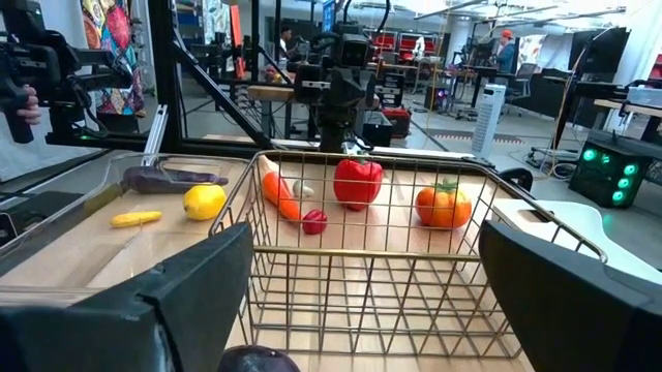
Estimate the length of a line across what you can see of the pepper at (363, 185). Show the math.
Physical span ≈ 7.3 cm
Opposite edges: (334, 183), (379, 187)
Span in pixels = √((379 - 334)² + (187 - 183)²) = 45 px
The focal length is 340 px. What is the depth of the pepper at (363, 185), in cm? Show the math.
Distance from the camera = focal length · physical span / span in pixels = 340 · 7.3 / 45 = 55.2 cm
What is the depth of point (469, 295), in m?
0.38
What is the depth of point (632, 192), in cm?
297.6
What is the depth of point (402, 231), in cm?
50.2
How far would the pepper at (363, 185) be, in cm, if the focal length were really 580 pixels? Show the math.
Distance from the camera = focal length · physical span / span in pixels = 580 · 7.3 / 45 = 94.1 cm
